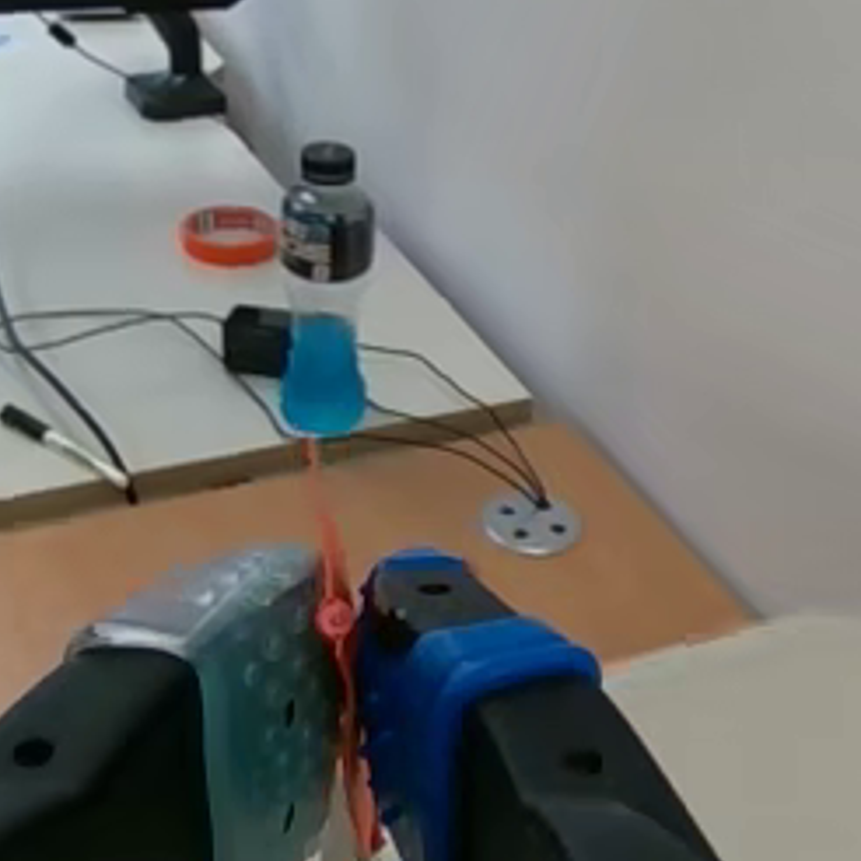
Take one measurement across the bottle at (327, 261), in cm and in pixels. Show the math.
Actual span ≈ 22.6 cm
Endpoints: (327, 145), (327, 435)
Span in pixels = 435 - 145 = 290 px
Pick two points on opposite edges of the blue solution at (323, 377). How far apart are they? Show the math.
Actual span ≈ 9.2 cm
Endpoints: (323, 316), (323, 435)
Span in pixels = 435 - 316 = 119 px
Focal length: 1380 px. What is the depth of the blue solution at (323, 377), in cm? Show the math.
Distance from the camera = focal length · actual span / span in pixels = 1380 · 9.2 / 119 = 106.7 cm
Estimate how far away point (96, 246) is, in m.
1.283
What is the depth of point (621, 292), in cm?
103.0
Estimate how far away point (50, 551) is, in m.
0.956
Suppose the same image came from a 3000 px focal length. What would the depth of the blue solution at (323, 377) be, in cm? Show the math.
Distance from the camera = focal length · actual span / span in pixels = 3000 · 9.2 / 119 = 231.9 cm
